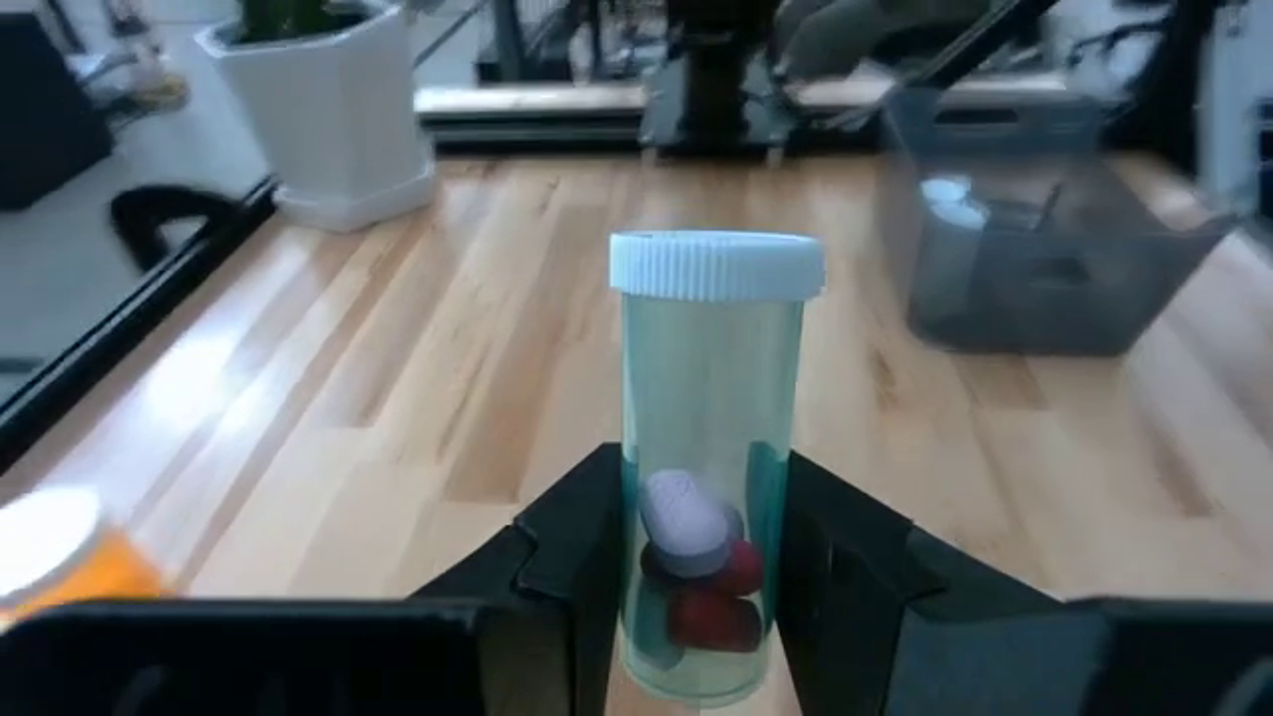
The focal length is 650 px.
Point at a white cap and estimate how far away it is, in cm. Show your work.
Pixel: (713, 267)
Endpoints: (611, 266), (824, 266)
Size in pixels = 824 - 611 = 213 px
Real size ≈ 2.6 cm
Distance from the camera = focal length · real size / size in pixels = 650 · 2.6 / 213 = 7.9 cm
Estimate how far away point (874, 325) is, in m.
0.393
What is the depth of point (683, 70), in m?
0.562
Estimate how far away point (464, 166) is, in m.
0.596
